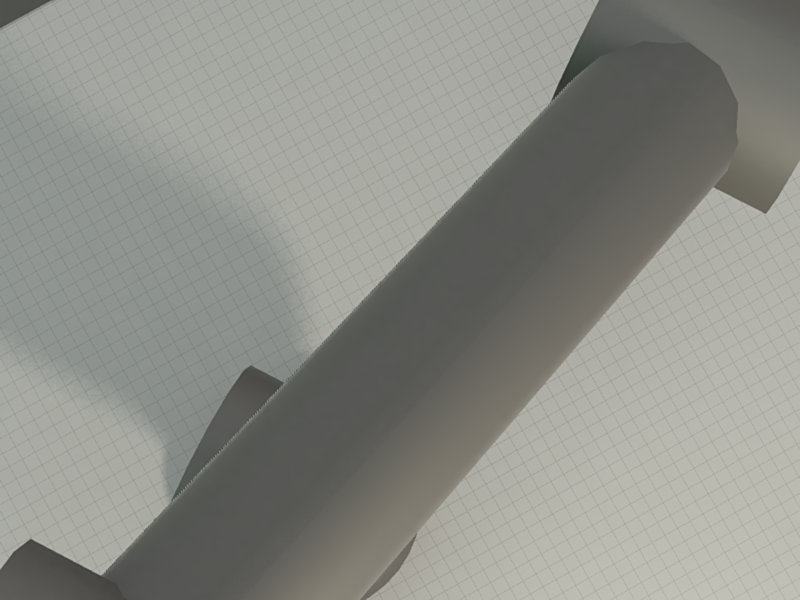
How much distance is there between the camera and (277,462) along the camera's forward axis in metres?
0.846

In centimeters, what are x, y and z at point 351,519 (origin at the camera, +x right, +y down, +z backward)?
(-1.7, 7.5, -84.5)

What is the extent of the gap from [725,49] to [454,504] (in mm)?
444

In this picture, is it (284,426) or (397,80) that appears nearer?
(284,426)

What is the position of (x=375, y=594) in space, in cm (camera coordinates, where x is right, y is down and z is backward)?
(-1.4, 16.3, -136.0)

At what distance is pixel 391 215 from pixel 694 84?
0.422 meters

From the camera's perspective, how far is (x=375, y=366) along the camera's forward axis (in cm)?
87.5

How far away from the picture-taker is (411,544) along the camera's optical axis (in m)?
1.331

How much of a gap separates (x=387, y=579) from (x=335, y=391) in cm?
47.7

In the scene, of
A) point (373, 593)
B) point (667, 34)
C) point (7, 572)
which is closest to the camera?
point (7, 572)

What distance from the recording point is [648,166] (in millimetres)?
955

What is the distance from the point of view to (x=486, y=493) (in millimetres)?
1365

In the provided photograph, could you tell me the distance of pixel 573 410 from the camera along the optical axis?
137.0 centimetres

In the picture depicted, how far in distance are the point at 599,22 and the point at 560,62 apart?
397 millimetres

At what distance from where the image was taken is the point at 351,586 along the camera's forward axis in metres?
0.849

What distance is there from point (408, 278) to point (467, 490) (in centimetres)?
47.2

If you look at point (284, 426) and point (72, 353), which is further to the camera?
point (72, 353)

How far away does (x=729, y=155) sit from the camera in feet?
3.269

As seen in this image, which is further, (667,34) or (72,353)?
(72,353)

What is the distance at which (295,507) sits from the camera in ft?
2.743

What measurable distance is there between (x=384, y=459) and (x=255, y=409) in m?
0.332

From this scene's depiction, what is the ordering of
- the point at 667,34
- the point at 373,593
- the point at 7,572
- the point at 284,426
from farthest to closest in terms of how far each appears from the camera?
1. the point at 373,593
2. the point at 667,34
3. the point at 284,426
4. the point at 7,572

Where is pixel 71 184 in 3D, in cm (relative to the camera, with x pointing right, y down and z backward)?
(-18.5, -6.5, -138.5)
